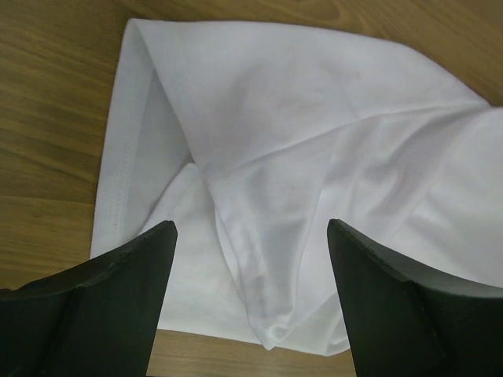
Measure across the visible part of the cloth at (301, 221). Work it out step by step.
Real size ≈ 25.5 cm
Edge pixels: (288, 347), (323, 29)
Apparent size = √((323 - 288)² + (347 - 29)²) = 320 px
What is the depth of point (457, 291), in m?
0.064
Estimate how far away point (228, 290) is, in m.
0.233
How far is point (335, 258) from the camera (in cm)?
13.7
